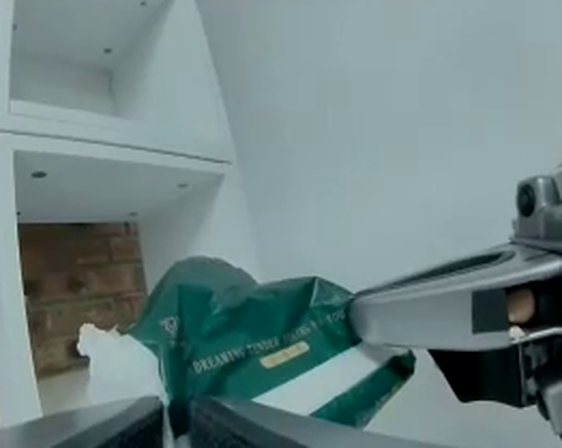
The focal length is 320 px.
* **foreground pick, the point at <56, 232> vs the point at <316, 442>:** The point at <316, 442>.
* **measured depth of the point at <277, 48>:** 0.75 m.
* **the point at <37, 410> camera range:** 0.16 m.
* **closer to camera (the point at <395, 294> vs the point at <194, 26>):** The point at <395, 294>.
